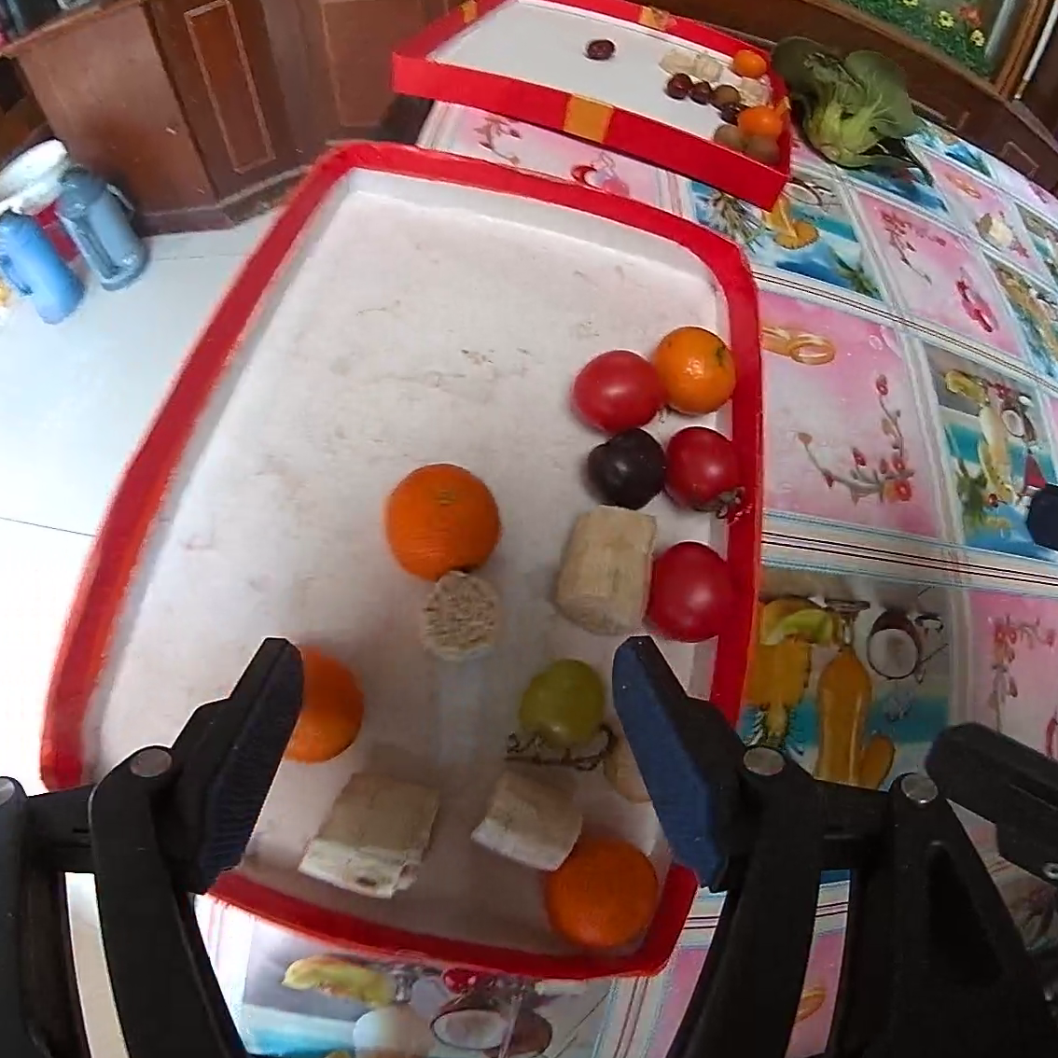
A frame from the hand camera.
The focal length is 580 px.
breadth of the orange at (440,509): 3.4 cm
larger camera distance the green fruit at (560,711) or the green vegetable at (856,109): the green vegetable
the orange at (440,509) depth from viewpoint: 16.8 cm
